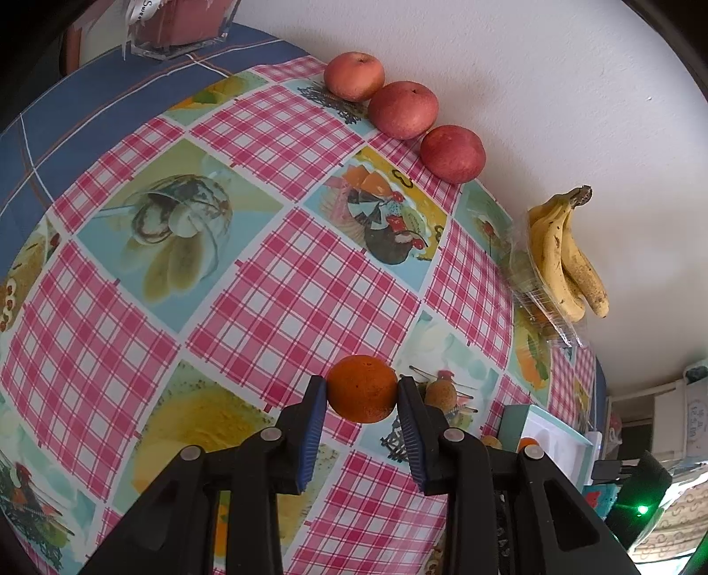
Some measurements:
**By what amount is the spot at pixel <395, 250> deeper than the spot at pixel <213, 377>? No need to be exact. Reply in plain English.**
About 3 inches.

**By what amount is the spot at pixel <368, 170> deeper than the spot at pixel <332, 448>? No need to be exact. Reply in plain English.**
About 3 inches.

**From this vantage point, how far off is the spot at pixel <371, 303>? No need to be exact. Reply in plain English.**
Looks like 8 inches.

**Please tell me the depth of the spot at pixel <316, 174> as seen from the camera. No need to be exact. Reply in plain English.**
About 8 inches.

